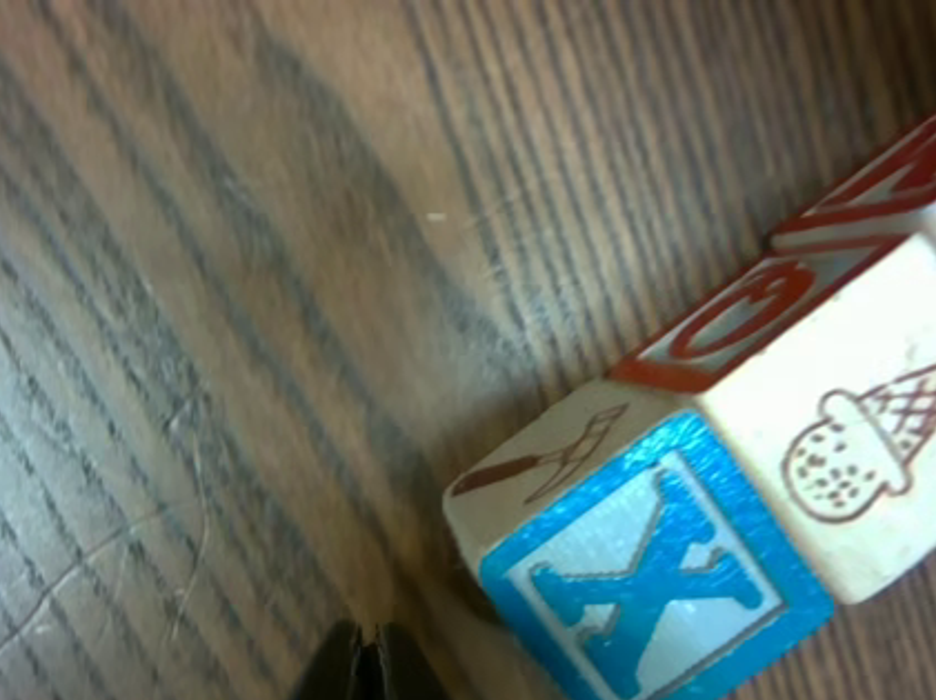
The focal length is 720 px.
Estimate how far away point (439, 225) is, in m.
0.10
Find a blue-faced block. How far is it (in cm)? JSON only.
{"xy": [650, 585], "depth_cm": 7.8}
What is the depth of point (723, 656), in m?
0.08
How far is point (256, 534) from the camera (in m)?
0.11
